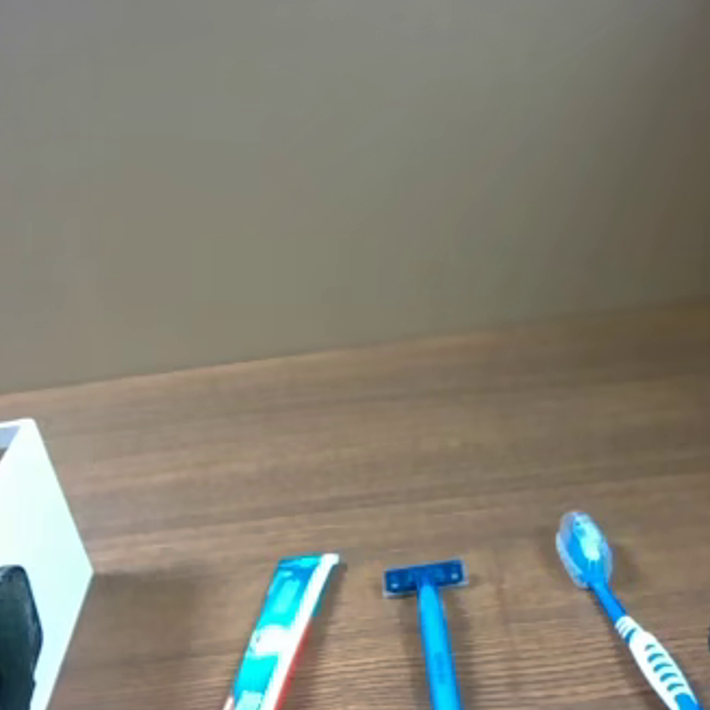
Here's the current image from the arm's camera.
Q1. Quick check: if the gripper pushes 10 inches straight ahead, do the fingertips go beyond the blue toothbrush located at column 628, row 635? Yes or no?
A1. Yes

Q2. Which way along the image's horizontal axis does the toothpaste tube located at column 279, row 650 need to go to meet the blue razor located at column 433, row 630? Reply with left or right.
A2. Right

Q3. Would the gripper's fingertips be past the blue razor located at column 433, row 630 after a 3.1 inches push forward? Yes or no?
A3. No

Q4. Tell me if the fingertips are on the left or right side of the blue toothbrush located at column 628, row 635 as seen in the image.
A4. Left

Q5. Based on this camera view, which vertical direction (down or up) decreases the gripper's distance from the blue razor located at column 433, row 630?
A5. Down

